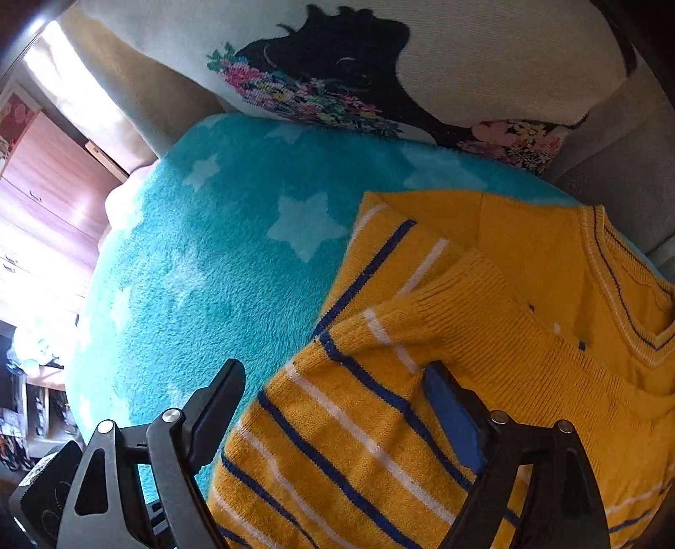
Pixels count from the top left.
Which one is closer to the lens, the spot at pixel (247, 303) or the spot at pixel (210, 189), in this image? The spot at pixel (247, 303)
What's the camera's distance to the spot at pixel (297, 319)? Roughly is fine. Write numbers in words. Fifteen centimetres
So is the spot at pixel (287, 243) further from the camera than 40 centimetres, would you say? No
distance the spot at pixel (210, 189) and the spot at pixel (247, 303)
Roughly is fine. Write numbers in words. Thirteen centimetres
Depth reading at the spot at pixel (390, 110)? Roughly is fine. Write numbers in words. Twelve centimetres
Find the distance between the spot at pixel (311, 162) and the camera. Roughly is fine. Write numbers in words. Nineteen centimetres
